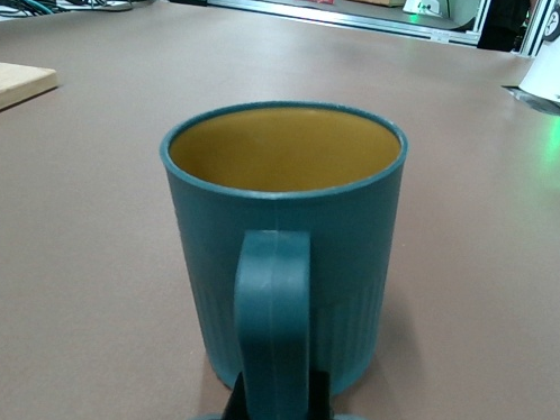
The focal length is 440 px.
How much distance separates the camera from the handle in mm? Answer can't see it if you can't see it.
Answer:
Approximately 107 mm.
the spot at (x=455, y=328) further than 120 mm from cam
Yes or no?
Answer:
Yes.
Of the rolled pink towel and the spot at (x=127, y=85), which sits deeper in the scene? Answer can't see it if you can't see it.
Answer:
can't see it
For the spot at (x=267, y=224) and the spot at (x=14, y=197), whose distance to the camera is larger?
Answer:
The spot at (x=14, y=197).
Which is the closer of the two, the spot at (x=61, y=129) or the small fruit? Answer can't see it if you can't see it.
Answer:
can't see it
